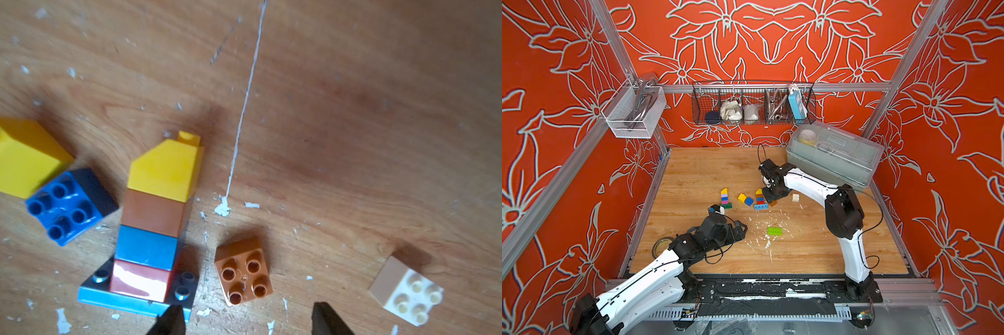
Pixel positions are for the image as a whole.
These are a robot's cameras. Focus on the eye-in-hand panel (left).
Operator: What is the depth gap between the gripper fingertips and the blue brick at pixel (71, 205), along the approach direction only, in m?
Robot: 0.050m from the fingertips.
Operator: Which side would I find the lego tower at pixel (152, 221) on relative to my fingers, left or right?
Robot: Easy: left.
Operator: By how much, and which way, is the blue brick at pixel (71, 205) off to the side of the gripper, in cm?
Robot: I'd say 10.6cm to the left.
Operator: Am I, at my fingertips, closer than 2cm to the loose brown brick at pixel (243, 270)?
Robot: no
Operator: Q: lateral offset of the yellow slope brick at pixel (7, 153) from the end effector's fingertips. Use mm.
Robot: Roughly 130mm to the left for the yellow slope brick at pixel (7, 153).
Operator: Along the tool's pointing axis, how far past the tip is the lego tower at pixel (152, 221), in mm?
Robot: About 40mm.
